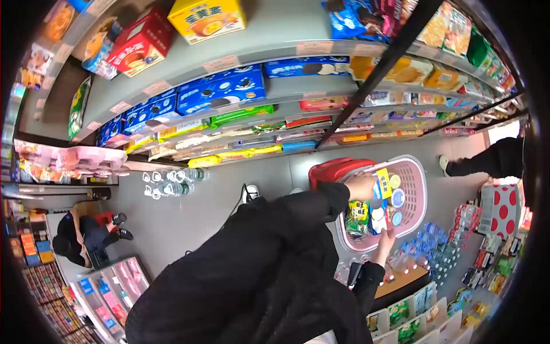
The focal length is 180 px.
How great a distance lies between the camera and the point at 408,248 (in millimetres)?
1050

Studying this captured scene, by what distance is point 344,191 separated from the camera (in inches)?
13.04

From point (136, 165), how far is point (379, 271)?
158.5cm

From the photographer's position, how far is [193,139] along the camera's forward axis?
731mm

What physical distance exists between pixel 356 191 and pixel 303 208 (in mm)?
154

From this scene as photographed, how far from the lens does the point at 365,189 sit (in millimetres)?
374

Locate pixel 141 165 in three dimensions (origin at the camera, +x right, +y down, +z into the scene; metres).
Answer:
(-1.001, -0.016, 1.125)

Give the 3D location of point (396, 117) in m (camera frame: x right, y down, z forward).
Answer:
(0.623, -0.244, 0.663)

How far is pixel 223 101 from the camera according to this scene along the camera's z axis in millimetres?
380

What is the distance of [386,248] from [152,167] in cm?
144.2

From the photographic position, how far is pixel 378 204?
0.494 meters

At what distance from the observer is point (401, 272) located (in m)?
0.871

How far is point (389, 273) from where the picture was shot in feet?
3.031

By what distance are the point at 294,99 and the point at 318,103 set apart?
0.128 m

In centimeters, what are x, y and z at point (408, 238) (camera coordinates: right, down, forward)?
(127.7, 64.4, 113.1)

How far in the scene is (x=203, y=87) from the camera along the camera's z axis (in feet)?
1.183

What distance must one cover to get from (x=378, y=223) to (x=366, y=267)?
0.178 meters
